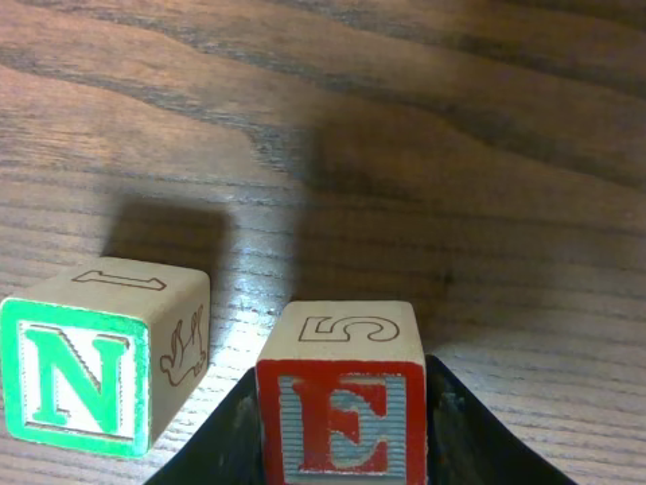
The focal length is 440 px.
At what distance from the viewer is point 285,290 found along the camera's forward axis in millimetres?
107

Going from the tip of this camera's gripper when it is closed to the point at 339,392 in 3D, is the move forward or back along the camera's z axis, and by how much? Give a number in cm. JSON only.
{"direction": "back", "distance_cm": 1.7}

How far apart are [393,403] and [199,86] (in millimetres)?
79

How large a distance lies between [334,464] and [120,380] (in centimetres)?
4.3

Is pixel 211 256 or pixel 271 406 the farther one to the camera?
pixel 211 256

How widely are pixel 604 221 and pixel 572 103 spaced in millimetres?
27

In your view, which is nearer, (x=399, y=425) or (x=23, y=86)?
(x=399, y=425)

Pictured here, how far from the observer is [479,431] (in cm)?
6.3

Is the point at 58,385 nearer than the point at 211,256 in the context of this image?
Yes

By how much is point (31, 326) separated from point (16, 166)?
48 mm

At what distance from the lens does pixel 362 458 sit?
3.12 inches

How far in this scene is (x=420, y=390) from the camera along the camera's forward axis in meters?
0.077

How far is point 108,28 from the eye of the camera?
3.88 inches

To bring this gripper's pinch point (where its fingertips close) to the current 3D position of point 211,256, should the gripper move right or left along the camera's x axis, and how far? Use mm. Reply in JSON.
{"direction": "left", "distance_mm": 29}

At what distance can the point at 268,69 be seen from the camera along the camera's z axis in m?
0.096

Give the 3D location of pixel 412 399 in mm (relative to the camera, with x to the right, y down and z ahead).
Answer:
(16, 28, 77)

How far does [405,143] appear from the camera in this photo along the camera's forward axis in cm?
9.6

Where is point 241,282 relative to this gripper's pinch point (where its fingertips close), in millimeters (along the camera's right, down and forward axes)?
(-22, -25, 13)

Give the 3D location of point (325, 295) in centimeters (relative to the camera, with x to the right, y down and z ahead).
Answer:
(0.1, 1.3, 10.6)

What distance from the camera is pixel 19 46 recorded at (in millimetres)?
102

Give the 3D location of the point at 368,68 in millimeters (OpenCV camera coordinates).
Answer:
(10, -38, 94)

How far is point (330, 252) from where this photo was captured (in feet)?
0.339

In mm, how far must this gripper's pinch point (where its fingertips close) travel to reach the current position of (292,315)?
20

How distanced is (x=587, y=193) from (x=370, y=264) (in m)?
0.050
